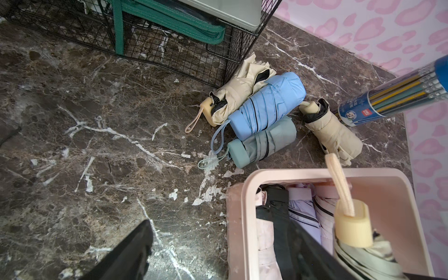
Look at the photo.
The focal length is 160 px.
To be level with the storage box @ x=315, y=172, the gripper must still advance 0.101 meters.
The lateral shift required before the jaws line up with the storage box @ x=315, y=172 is 0.126 meters to the right.
